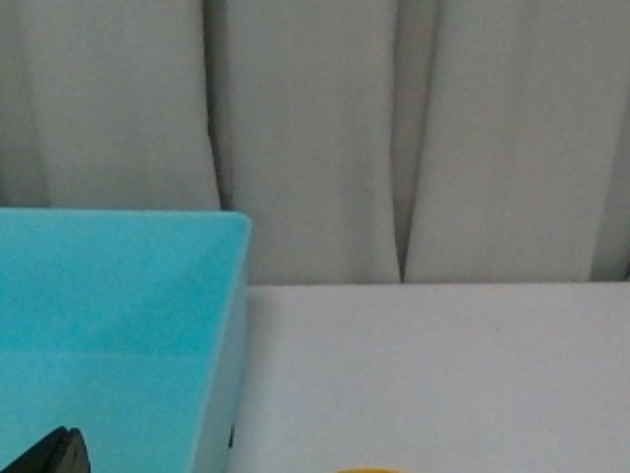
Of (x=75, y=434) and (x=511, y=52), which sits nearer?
(x=75, y=434)

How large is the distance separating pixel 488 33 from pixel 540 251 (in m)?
0.168

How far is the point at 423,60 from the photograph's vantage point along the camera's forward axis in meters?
0.501

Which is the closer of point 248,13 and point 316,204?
point 248,13

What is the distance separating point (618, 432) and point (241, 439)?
0.693 ft

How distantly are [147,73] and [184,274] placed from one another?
0.121 m

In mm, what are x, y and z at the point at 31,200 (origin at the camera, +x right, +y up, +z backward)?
(-189, 24, -554)

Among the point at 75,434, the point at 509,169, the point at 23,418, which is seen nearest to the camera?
the point at 75,434

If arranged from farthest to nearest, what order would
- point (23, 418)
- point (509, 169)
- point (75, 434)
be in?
point (509, 169) → point (23, 418) → point (75, 434)

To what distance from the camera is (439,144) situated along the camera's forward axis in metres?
0.517

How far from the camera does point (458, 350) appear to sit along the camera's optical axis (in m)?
0.517

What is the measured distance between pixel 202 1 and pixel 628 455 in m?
0.348

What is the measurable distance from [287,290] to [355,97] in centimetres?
14.8

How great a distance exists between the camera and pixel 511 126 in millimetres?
509

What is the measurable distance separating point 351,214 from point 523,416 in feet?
0.568

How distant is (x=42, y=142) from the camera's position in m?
0.515

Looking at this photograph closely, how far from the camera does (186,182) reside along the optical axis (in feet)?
1.733

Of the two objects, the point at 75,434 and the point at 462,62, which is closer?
the point at 75,434

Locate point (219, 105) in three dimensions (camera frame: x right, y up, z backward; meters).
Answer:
(-0.059, 0.081, -0.516)

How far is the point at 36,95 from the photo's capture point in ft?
1.631

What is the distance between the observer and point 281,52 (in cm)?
48.5

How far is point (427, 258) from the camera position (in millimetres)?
568

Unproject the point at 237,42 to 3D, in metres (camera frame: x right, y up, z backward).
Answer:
(-0.045, 0.113, -0.481)
